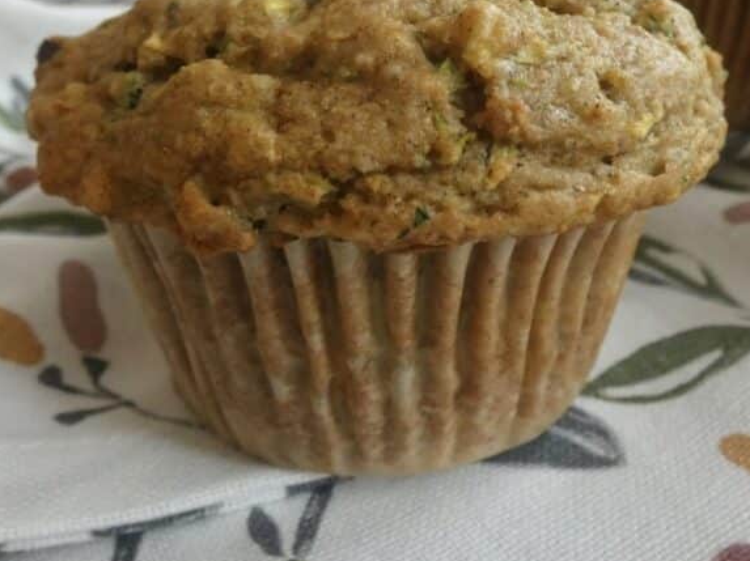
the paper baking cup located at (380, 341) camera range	0.188 m.
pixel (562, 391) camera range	0.203 m.
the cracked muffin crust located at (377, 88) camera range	0.172 m.
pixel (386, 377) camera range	0.191 m.
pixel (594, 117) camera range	0.175 m.
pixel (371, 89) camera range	0.172 m.
